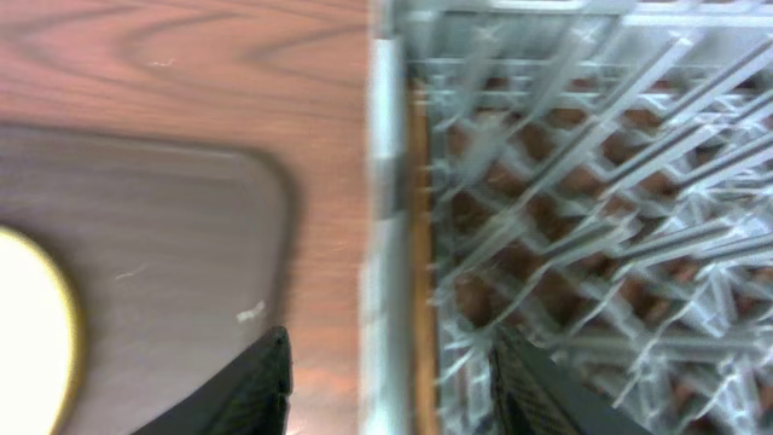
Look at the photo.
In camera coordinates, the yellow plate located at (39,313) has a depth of 23.7 centimeters.
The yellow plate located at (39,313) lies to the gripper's left.
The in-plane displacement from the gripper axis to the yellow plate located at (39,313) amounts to 21.1 centimeters left and 8.2 centimeters down.
